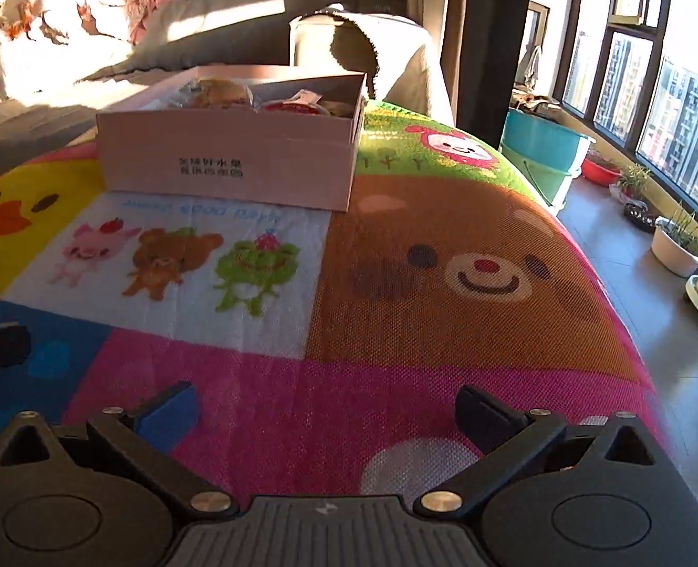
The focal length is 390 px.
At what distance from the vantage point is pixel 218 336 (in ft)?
0.586

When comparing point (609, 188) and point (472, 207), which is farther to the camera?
point (609, 188)

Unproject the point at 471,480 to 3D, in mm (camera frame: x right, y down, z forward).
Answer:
(23, 35, 62)

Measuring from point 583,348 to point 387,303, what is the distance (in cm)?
11.6

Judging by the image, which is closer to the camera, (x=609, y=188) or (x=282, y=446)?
(x=282, y=446)

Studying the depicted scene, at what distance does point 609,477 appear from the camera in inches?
2.11

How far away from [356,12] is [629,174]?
1.918 m

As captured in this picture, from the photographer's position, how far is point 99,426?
0.233 ft

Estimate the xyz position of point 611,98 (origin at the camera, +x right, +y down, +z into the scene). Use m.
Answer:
(2.178, -1.527, 2.429)

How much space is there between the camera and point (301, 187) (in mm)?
267

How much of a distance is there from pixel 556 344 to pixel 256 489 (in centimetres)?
16.5

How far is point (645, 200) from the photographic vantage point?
6.068 feet

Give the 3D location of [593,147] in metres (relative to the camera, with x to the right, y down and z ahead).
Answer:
(1.890, -1.048, 2.464)

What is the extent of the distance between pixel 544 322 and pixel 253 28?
1300 millimetres

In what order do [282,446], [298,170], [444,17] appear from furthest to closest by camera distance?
[444,17]
[298,170]
[282,446]

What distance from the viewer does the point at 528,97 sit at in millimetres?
3011

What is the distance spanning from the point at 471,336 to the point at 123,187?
0.910 feet

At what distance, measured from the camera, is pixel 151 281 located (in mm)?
202

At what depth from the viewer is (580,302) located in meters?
0.219

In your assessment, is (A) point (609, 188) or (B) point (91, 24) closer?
(B) point (91, 24)

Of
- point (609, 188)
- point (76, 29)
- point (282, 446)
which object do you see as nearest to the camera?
point (282, 446)

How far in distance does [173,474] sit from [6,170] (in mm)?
1177

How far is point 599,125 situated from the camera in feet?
8.664
